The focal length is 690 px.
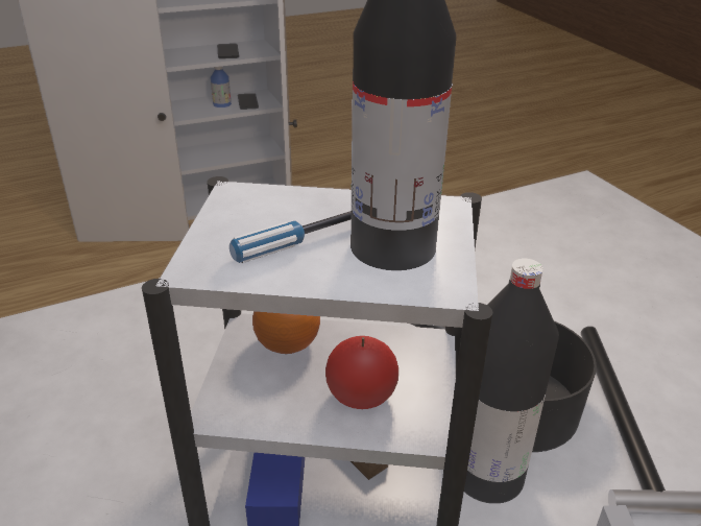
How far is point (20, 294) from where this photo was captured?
7.428 feet

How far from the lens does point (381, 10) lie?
1.557ft

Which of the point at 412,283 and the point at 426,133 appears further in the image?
the point at 412,283

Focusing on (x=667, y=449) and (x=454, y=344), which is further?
(x=667, y=449)

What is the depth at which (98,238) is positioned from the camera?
8.282ft

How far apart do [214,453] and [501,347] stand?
15.93 inches

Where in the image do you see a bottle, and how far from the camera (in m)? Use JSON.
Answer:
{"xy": [511, 386], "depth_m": 0.706}

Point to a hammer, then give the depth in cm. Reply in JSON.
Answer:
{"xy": [638, 450], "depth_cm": 84.9}

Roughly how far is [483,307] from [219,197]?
11.44 inches

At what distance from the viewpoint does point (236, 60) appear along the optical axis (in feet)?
7.915

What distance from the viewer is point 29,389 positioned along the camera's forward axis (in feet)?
3.157

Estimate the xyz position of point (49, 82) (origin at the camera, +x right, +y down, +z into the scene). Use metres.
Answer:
(-0.955, -0.571, 2.196)

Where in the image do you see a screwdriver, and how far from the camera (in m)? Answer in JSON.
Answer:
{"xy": [276, 238], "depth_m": 0.586}

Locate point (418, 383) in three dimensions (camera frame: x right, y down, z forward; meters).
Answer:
(0.071, 0.125, 0.710)

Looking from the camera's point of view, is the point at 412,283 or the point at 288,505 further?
the point at 288,505

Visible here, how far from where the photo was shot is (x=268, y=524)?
0.751 meters

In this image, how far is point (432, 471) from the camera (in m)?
0.829

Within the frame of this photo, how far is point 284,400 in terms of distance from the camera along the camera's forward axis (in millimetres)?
689

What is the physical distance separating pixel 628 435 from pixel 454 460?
1.208 feet

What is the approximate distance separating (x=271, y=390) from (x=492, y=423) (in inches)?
9.52
